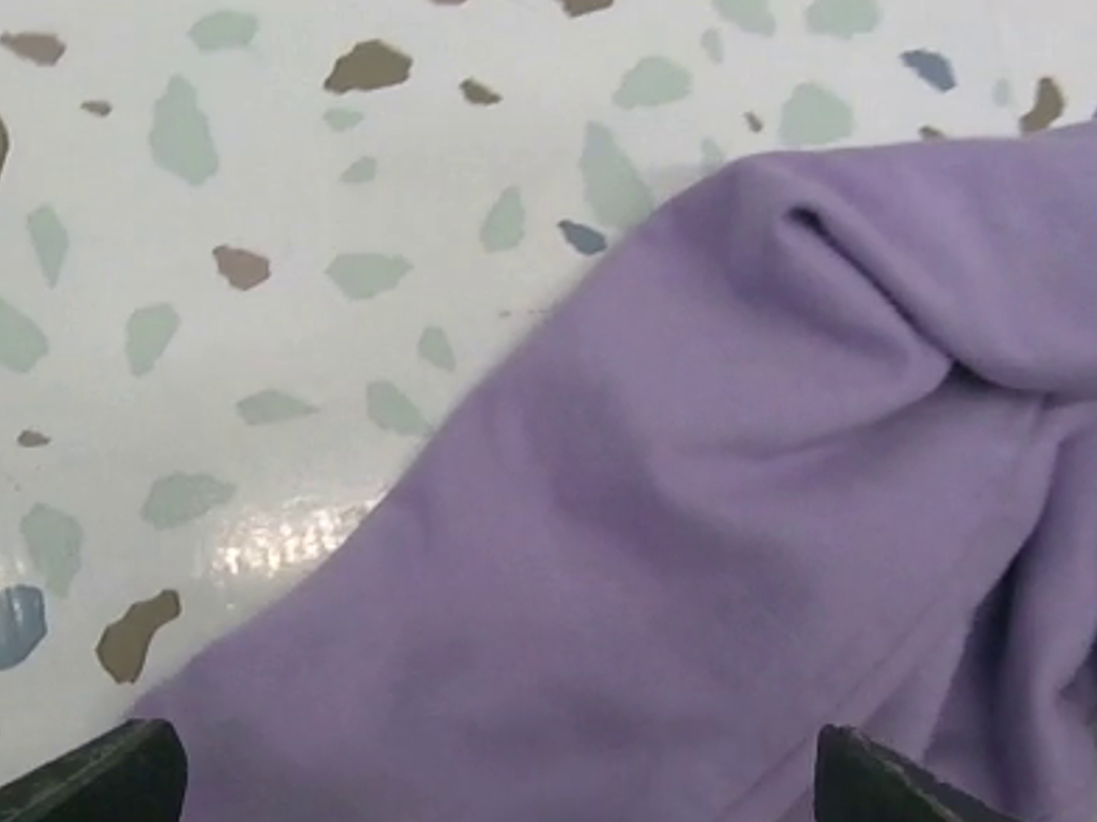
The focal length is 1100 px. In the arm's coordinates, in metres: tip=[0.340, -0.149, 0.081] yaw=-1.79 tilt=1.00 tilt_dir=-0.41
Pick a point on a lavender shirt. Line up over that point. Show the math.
Lavender shirt: pixel (762, 588)
Where the gripper would land: (433, 740)
Error right in the picture ~ 0.058 m
Error up in the picture ~ 0.027 m
Picture right, in the arm's axes = (cos(yaw), sin(yaw)) = (cos(-1.79), sin(-1.79)) = (-0.217, -0.976)
Picture up, in the arm's axes = (-sin(yaw), cos(yaw)) = (0.976, -0.217)
Move = error right * picture right + error up * picture up = 0.058 * (-0.217, -0.976) + 0.027 * (0.976, -0.217) = (0.014, -0.062) m
New position = tip + move = (0.340, -0.149) + (0.014, -0.062) = (0.354, -0.211) m
Distance to move = sqrt(0.014**2 + (-0.062)**2) = 0.064 m
Lined up before the move (within 0.02 m)? 0.064 >= 0.02, so no
